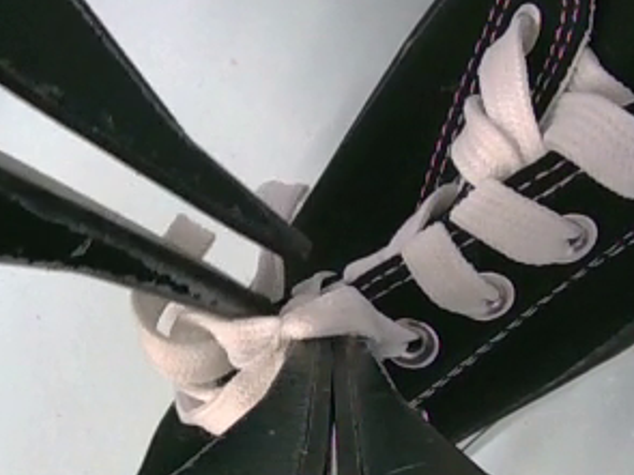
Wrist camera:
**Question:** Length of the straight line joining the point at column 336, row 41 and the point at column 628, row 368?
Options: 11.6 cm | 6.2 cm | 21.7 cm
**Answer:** 11.6 cm

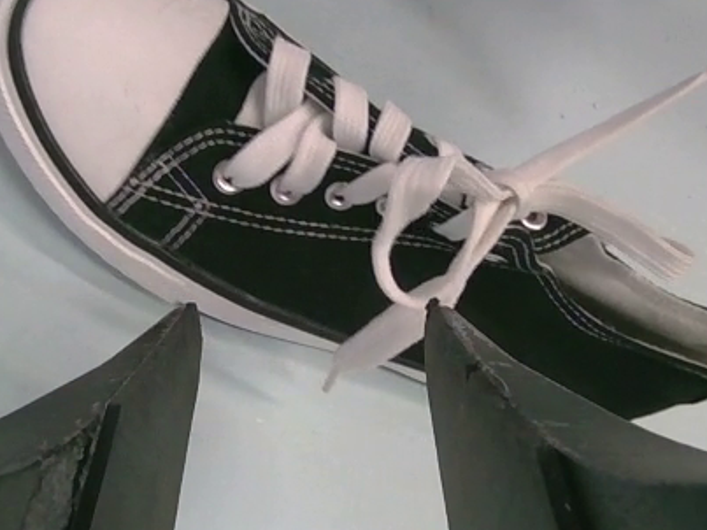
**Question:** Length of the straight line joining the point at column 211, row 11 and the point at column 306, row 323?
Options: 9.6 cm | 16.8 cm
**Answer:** 9.6 cm

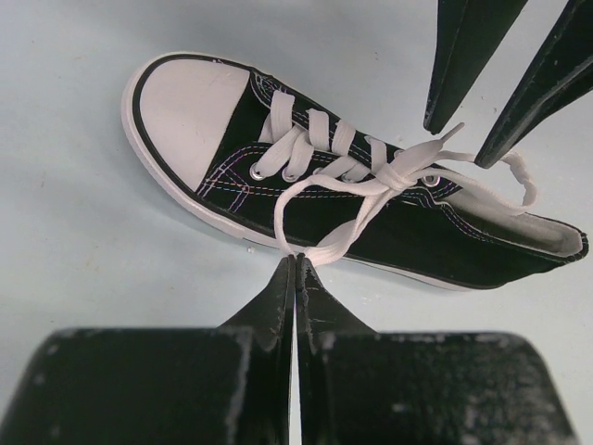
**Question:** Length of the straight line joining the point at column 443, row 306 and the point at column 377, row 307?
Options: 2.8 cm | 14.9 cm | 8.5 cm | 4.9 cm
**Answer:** 4.9 cm

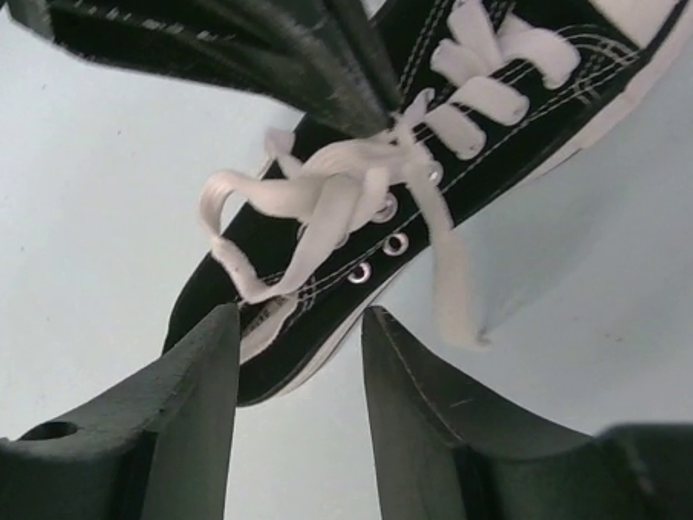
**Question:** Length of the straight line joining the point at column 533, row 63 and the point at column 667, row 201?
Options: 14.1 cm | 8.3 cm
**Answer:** 8.3 cm

